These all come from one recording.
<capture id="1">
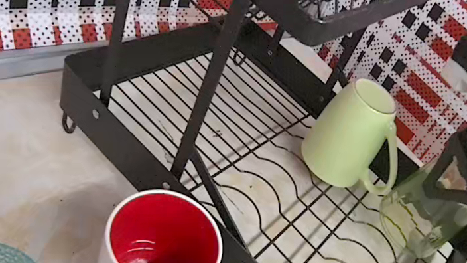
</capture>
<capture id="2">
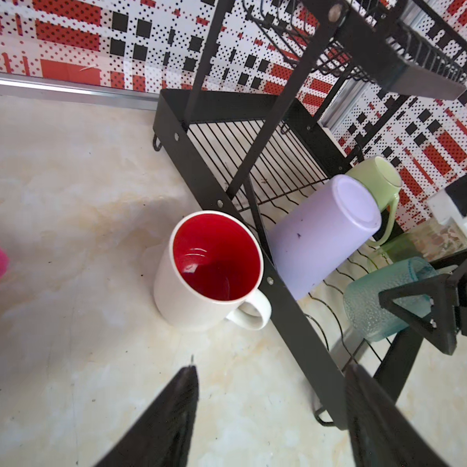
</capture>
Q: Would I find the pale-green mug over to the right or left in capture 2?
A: Right
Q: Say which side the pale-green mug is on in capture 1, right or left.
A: Right
